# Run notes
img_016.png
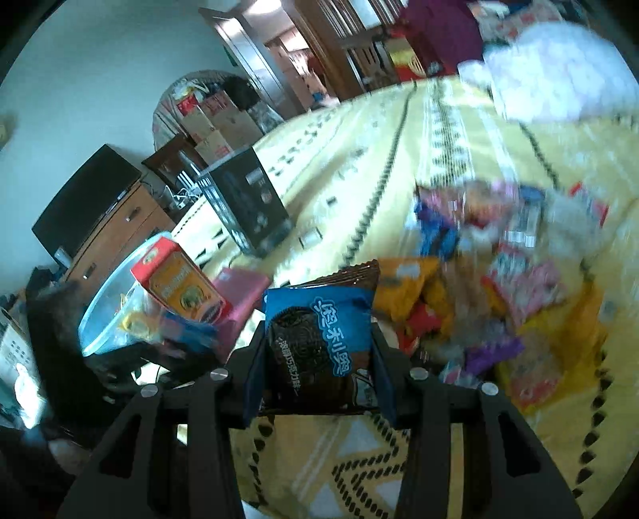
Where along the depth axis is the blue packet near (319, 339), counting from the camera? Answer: Approximately 95 mm
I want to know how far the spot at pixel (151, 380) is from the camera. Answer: Approximately 340 mm
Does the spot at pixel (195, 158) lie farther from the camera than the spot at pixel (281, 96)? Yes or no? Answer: No
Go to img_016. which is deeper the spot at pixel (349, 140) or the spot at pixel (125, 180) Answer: The spot at pixel (125, 180)
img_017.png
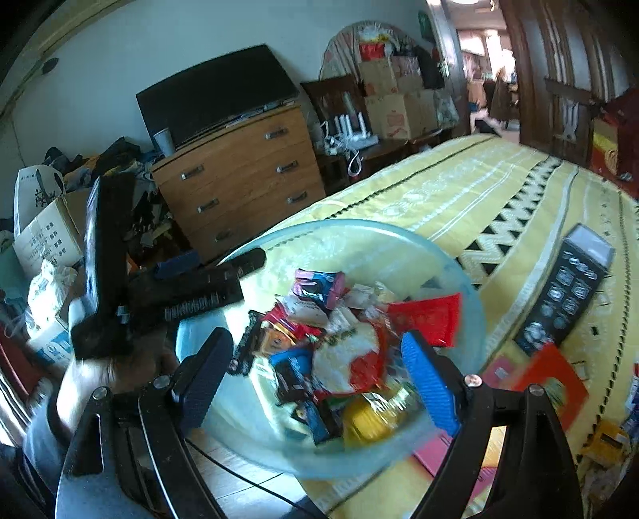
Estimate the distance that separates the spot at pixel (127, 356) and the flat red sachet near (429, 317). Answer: Approximately 273 mm
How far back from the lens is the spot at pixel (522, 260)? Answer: Approximately 362 mm
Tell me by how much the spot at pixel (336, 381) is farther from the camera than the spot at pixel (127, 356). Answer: Approximately 109 mm
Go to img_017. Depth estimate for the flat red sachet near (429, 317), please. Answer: Approximately 245 mm
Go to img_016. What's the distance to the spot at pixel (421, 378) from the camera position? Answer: Approximately 70 mm
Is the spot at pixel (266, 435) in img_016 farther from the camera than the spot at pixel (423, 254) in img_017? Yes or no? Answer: No
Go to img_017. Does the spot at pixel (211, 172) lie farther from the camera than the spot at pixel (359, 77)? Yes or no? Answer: No
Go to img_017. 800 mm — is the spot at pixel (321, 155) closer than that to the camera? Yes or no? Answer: No
